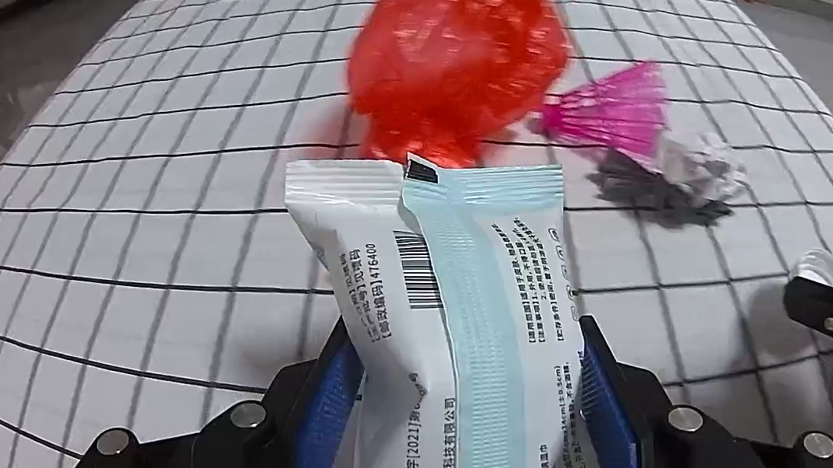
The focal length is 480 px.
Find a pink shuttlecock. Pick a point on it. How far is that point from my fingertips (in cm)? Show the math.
Where the fingertips would meet: at (466, 329), depth ≈ 13.1 cm
Pink shuttlecock: at (620, 110), depth ≈ 23.9 cm
Ahead = object depth - fingertip depth = 23.9 - 13.1 = 10.8 cm
Right of the fingertips ≈ 8.1 cm
Down from the fingertips ≈ -8.5 cm
Distance = sqrt(ahead^2 + right^2 + down^2) = sqrt(10.8^2 + 8.1^2 + (-8.5)^2) = 16.0 cm
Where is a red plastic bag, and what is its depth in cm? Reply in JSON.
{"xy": [460, 50], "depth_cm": 17.3}
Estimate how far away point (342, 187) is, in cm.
10.6
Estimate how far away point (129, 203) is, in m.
0.23
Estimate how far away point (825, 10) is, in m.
1.46
